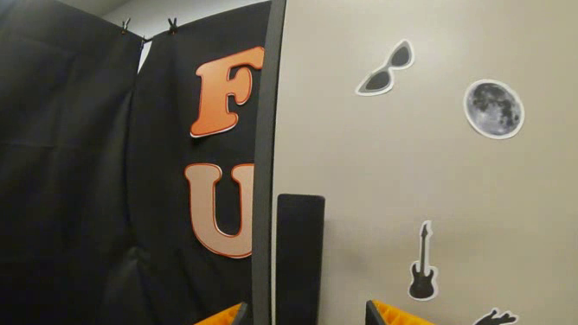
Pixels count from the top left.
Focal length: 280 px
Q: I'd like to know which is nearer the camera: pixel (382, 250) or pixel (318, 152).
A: pixel (382, 250)
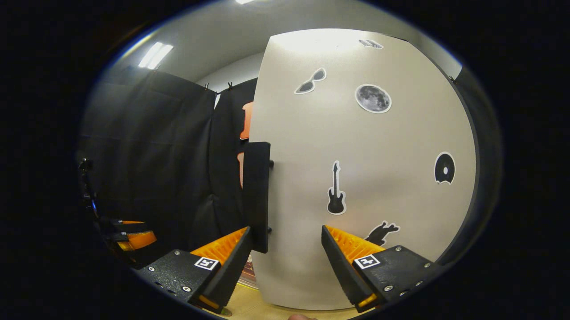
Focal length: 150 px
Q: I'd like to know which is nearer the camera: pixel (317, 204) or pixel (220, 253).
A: pixel (220, 253)
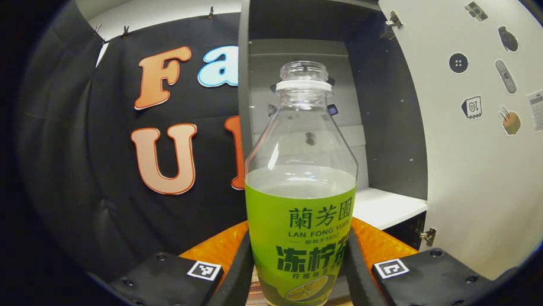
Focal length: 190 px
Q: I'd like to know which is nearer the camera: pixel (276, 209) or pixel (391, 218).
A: pixel (276, 209)
